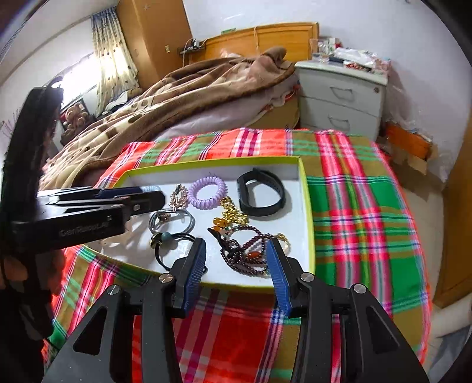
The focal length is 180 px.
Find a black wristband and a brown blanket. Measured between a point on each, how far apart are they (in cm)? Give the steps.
Black wristband: pixel (264, 177), depth ≈ 21.9 cm
Brown blanket: pixel (185, 95), depth ≈ 54.9 cm
Difference in the image plane ≈ 39.6 cm
Depth difference = 54.9 - 21.9 = 33.0 cm
Distance = √(difference in the image plane² + depth difference²) = √(39.6² + 33.0²) = 51.5 cm
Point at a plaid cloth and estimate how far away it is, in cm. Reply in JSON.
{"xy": [235, 337], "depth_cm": 11.8}
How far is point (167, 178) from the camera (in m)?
0.264
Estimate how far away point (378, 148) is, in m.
0.239
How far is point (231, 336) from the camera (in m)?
0.119
